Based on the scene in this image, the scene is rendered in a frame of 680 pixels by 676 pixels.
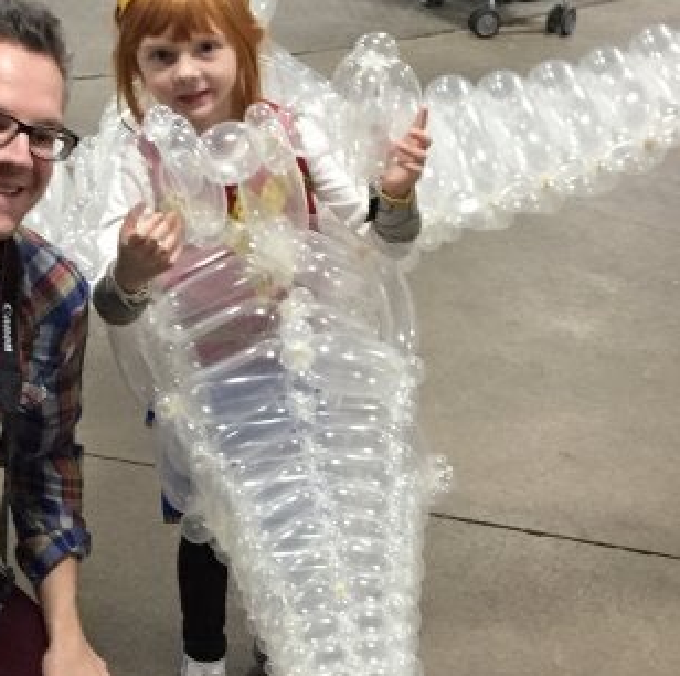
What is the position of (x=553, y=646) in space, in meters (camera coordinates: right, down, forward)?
(0.34, 0.50, 2.42)

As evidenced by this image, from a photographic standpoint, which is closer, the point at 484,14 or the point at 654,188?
the point at 654,188

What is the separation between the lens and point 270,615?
1679mm

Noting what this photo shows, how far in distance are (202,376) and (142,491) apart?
0.88 m

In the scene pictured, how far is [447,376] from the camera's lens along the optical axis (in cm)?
320

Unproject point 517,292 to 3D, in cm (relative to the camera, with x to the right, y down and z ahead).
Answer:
(43, -11, 362)

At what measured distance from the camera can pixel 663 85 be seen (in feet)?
7.86

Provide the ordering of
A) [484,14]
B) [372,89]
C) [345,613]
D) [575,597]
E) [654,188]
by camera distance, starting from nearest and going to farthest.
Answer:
1. [345,613]
2. [372,89]
3. [575,597]
4. [654,188]
5. [484,14]

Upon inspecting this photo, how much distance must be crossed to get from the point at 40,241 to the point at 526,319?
6.07 feet

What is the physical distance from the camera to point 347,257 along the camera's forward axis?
79.9 inches

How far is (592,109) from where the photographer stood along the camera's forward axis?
7.90 feet

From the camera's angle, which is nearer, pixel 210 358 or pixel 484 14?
pixel 210 358

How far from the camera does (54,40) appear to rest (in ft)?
5.45

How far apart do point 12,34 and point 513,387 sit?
1788mm

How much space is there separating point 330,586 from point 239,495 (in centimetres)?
18

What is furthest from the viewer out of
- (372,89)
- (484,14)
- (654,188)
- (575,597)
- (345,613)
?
(484,14)

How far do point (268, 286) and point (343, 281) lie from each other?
0.12 metres

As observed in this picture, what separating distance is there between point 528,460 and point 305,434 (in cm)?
119

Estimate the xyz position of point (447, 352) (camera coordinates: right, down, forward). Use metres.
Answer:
(0.24, 0.03, 3.30)

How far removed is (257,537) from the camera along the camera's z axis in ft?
5.70

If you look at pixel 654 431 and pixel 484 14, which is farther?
pixel 484 14

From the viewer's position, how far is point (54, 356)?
1835 millimetres

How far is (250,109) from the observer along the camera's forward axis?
1962 mm
